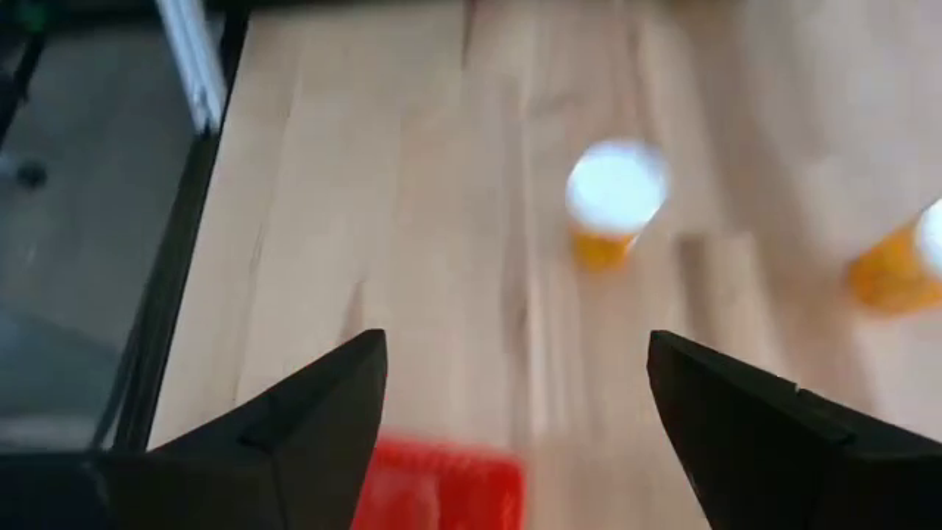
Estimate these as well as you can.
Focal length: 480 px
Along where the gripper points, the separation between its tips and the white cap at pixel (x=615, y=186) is 0.134 meters.
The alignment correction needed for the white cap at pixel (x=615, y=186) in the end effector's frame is 0.055 meters right and 0.011 meters up.
